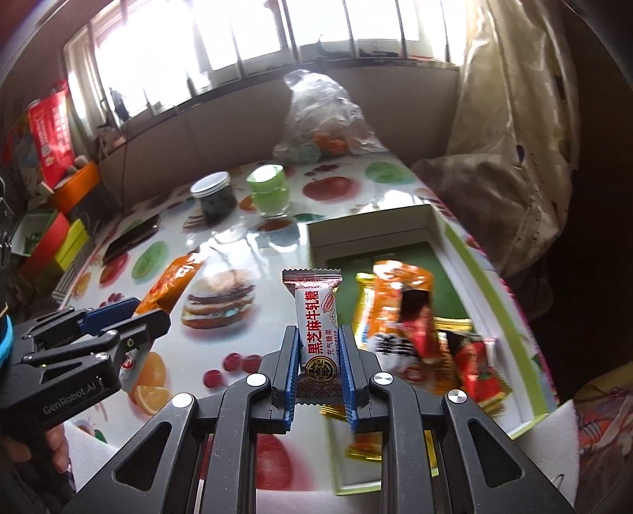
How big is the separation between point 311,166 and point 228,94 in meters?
0.31

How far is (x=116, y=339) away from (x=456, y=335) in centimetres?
20.3

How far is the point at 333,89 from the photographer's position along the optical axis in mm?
357

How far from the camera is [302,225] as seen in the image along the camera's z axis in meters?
0.32

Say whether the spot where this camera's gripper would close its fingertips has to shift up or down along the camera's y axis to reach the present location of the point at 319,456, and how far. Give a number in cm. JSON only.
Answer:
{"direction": "down", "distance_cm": 9.6}

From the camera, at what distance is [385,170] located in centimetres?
39.7

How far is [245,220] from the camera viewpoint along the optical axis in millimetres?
362

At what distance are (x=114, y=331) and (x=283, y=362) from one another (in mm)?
101

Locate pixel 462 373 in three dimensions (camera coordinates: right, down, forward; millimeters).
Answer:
(92, 65, 122)

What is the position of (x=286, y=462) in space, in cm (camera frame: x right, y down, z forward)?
(-2.1, 14.0, 13.4)

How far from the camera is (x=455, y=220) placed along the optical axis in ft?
0.92

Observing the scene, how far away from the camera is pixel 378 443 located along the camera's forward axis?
0.394 feet

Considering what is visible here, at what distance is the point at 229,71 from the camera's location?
43.5 cm

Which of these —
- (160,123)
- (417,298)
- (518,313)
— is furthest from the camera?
(160,123)

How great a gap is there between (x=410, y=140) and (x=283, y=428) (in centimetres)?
69.6

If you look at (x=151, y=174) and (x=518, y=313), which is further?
(x=151, y=174)

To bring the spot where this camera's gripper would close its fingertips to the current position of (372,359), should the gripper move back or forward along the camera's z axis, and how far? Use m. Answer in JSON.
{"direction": "back", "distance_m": 0.039}

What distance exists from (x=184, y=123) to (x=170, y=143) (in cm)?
7.0

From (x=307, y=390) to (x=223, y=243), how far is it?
27.9 centimetres

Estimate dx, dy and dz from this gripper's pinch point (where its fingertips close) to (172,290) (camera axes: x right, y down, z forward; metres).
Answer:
(-0.105, -0.021, 0.025)

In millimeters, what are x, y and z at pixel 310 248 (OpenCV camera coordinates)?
(-5, -22, 255)

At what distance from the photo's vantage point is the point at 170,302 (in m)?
0.15

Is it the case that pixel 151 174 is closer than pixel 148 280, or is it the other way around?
pixel 148 280

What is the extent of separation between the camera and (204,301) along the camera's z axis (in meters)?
0.26

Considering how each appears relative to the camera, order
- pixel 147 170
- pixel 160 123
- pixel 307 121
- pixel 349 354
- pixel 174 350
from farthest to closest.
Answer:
pixel 147 170 > pixel 160 123 > pixel 307 121 > pixel 174 350 > pixel 349 354

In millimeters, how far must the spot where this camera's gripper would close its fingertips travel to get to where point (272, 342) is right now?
93

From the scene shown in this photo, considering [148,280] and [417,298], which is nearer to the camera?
[417,298]
